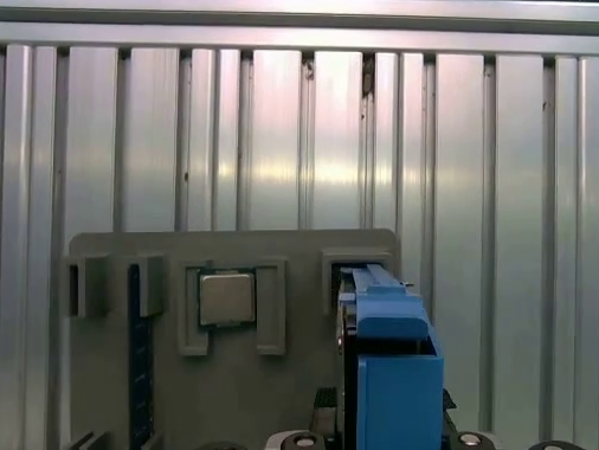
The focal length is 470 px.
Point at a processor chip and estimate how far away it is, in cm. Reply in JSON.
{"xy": [227, 297], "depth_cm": 28.6}
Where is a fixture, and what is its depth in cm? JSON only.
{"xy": [269, 412], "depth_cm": 29.3}
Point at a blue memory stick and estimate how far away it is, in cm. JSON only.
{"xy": [139, 354], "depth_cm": 27.9}
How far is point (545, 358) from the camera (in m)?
0.307
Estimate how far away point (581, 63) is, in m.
0.311
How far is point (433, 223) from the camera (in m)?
0.307
